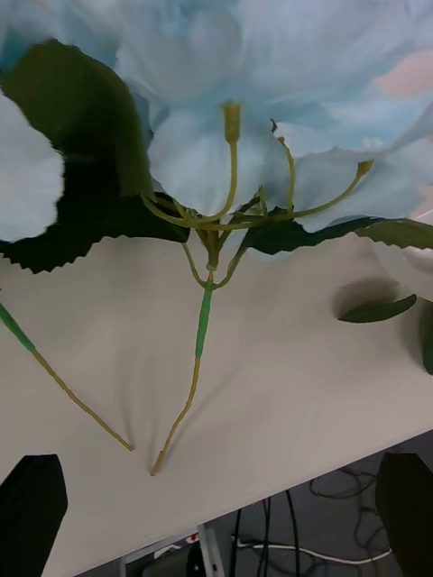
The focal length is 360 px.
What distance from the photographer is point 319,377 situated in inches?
9.57

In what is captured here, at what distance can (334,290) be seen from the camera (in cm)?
21.6

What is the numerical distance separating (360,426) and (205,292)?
0.161 m

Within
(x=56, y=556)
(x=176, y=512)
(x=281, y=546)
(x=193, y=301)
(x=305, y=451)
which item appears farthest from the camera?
(x=281, y=546)

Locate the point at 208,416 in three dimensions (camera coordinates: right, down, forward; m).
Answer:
(-0.002, 0.092, 0.258)

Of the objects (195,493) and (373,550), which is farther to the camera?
(373,550)

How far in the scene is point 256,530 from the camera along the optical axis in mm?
1398

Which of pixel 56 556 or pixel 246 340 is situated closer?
pixel 246 340

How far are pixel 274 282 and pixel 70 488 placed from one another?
244 mm

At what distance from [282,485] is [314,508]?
4.421ft

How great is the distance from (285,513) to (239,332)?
4.811 ft

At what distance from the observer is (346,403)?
0.253m

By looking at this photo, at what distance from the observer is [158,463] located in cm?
27.6

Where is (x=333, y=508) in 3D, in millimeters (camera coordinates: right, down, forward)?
(480, 867, 1387)

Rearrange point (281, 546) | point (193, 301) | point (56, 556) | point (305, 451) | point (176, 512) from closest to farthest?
point (193, 301)
point (305, 451)
point (176, 512)
point (56, 556)
point (281, 546)

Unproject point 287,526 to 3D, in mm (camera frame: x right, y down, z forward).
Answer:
(304, 959, 1417)

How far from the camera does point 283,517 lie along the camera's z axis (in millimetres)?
1395

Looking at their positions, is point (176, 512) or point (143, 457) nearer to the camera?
point (143, 457)

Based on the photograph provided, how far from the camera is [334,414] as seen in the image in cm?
25.7

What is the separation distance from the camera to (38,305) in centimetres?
22.1

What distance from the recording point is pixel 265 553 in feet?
4.757

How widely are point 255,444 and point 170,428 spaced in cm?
6.7

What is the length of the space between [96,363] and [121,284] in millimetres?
63
